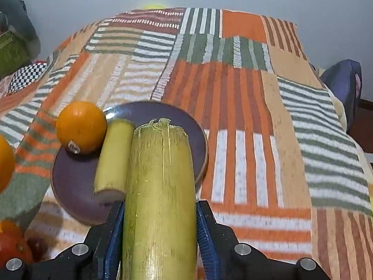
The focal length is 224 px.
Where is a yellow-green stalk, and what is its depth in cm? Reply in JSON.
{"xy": [160, 221], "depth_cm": 9.4}
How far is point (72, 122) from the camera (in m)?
0.25
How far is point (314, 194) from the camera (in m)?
0.20
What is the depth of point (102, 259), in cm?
7.3
